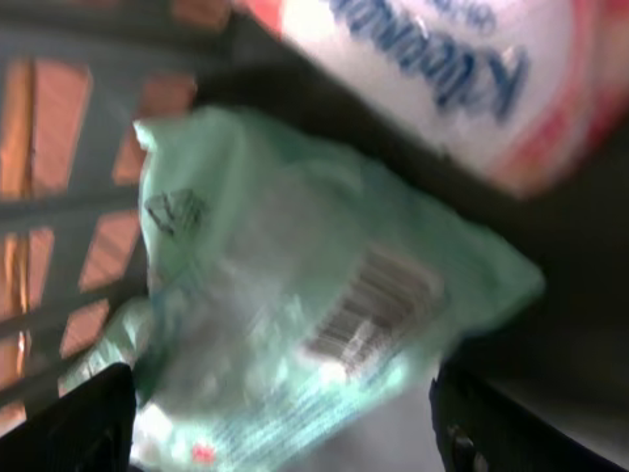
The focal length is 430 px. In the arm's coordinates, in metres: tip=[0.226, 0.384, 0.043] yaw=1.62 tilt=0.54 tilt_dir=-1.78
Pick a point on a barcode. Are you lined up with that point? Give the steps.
Barcode: at (383, 308)
Where the gripper would land: (275, 387)
Offset right in the image ~ 0.022 m
Offset up in the image ~ 0.026 m
Image right, in the arm's axes = (cos(yaw), sin(yaw)) = (cos(1.62), sin(1.62)) = (-0.049, 0.999)
Image up, in the arm's axes = (-sin(yaw), cos(yaw)) = (-0.999, -0.049)
Move = offset right * image right + offset up * image up = 0.022 * (-0.049, 0.999) + 0.026 * (-0.999, -0.049) = (-0.027, 0.021) m
Goal = tip + move = (0.226, 0.384) + (-0.027, 0.021) = (0.199, 0.405) m
Length of the move = sqrt((-0.027)**2 + 0.021**2) = 0.034 m
Lined up (within 0.02 m)? 0.034 >= 0.02, so no
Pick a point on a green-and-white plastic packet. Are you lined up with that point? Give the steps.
Green-and-white plastic packet: at (326, 279)
Where the gripper would land: (275, 387)
Offset right in the image ~ 0.013 m
Offset up in the image ~ 0.031 m
Image right, in the arm's axes = (cos(yaw), sin(yaw)) = (cos(1.62), sin(1.62)) = (-0.049, 0.999)
Image up, in the arm's axes = (-sin(yaw), cos(yaw)) = (-0.999, -0.049)
Move = offset right * image right + offset up * image up = 0.013 * (-0.049, 0.999) + 0.031 * (-0.999, -0.049) = (-0.032, 0.011) m
Goal = tip + move = (0.226, 0.384) + (-0.032, 0.011) = (0.194, 0.395) m
Length of the move = sqrt((-0.032)**2 + 0.011**2) = 0.034 m
Lined up (within 0.02 m)? 0.034 >= 0.02, so no
